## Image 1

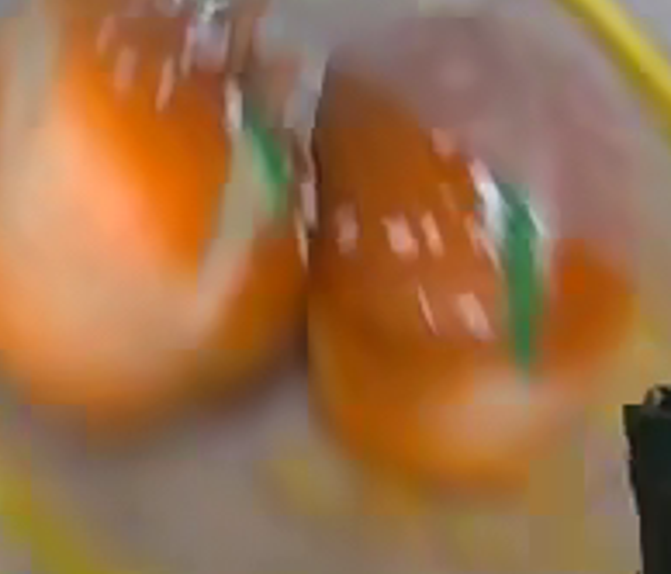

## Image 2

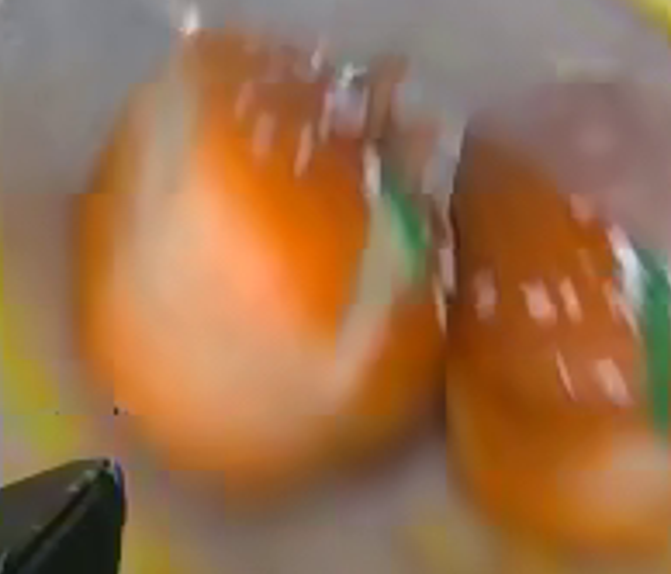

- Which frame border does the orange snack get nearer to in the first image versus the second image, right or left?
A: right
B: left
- B: left
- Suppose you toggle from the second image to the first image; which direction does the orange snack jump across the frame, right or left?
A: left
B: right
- A: left
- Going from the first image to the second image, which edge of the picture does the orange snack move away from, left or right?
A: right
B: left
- B: left
